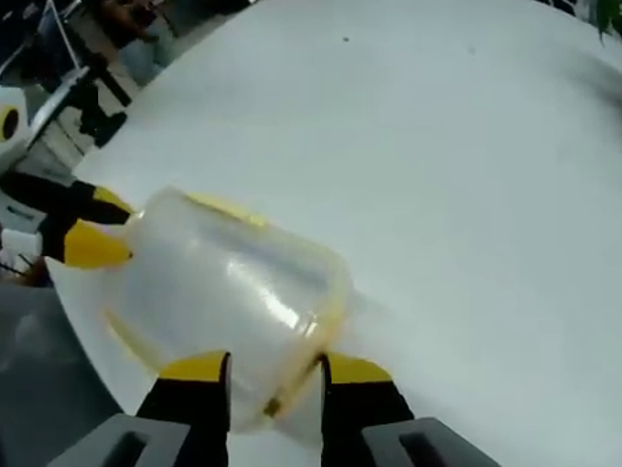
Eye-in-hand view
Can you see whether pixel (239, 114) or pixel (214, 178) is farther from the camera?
pixel (239, 114)
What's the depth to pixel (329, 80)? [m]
0.340
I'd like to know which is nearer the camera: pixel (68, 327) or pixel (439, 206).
pixel (439, 206)
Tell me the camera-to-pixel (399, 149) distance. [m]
0.256
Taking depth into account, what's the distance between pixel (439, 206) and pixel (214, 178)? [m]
0.236
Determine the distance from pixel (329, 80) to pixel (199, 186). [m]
0.222
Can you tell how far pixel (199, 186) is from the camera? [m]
0.302
